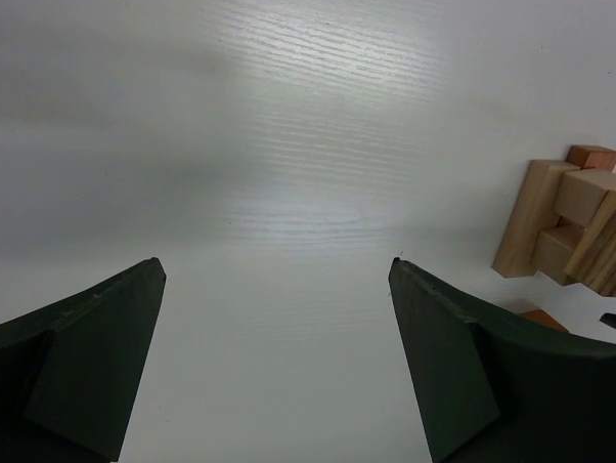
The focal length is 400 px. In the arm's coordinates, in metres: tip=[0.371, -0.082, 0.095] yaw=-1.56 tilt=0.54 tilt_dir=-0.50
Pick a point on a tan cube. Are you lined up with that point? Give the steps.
Tan cube: pixel (582, 191)
Where the gripper would land: (236, 191)
Error right in the image ≈ 0.220 m
Error up in the image ≈ -0.011 m
Image right, in the arm's axes = (cos(yaw), sin(yaw)) = (cos(-1.56), sin(-1.56)) = (0.011, -1.000)
Image up, in the arm's axes = (-sin(yaw), cos(yaw)) = (1.000, 0.011)
Move = error right · image right + error up · image up = 0.220 · (0.011, -1.000) + (-0.011) · (1.000, 0.011) = (-0.009, -0.220) m
Target = tip + move = (0.371, -0.082) + (-0.009, -0.220) = (0.362, -0.302) m
Distance to move = √((-0.009)² + (-0.220)²) = 0.220 m
Lined up (within 0.02 m)? 0.220 ≥ 0.02, so no
